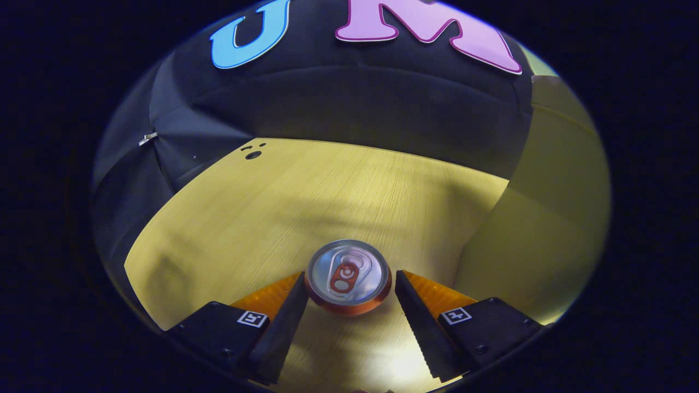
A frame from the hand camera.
Operator: Give me the difference in range between the surface at (427, 243) and the pop can at (348, 278), the first being farther.
Robot: 13.8 cm
Operator: How far is the surface at (338, 331) from where the picture was taken?
Robot: 15.0 cm
Operator: What's the camera's distance to the surface at (211, 242)?
Robot: 23.9 cm
Operator: closer to camera: the surface at (353, 146) or the surface at (359, 200)?
Robot: the surface at (359, 200)
